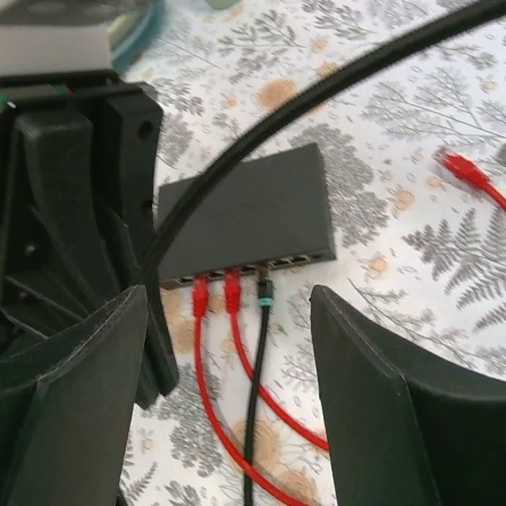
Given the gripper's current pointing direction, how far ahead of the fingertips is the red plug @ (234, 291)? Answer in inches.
roughly 4.7 inches
